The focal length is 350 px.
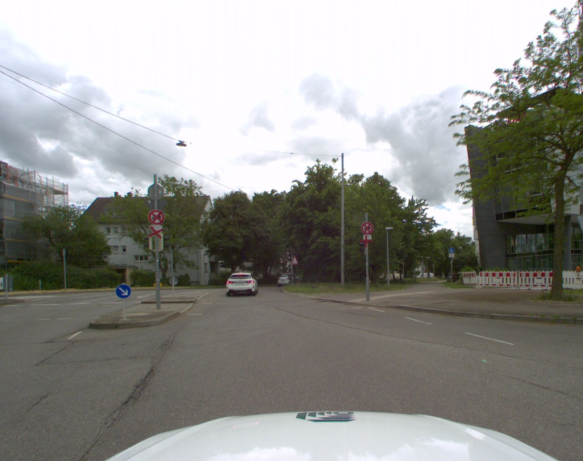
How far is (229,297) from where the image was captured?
21008mm

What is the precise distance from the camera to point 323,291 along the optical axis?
2321 centimetres

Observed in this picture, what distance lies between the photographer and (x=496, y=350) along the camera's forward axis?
5888 millimetres

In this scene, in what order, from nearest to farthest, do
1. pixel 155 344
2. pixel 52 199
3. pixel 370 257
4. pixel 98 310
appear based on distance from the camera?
pixel 155 344, pixel 98 310, pixel 370 257, pixel 52 199

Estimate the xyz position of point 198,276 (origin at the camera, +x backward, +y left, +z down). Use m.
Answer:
(-53.74, 13.79, 6.96)

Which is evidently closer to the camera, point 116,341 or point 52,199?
point 116,341

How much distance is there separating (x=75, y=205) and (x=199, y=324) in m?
33.9

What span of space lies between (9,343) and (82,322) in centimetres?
333

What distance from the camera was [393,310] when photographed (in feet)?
42.0

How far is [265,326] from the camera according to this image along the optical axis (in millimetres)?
9527

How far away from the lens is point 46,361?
637 cm

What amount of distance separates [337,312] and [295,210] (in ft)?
67.1

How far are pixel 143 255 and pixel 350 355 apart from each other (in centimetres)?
5372

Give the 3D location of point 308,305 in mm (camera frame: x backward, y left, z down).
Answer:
(-15680, -834, 3339)

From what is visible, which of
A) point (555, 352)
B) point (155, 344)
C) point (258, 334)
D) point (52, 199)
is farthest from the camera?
point (52, 199)

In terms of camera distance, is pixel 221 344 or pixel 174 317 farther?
pixel 174 317

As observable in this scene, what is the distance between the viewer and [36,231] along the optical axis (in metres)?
35.5

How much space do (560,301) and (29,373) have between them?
1556cm

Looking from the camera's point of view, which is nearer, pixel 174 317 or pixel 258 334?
pixel 258 334

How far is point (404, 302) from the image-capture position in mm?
14359

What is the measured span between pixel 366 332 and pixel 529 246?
134 feet

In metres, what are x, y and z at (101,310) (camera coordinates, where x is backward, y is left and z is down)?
(-14.72, 7.67, 3.24)

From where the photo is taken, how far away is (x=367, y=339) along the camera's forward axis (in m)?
7.22
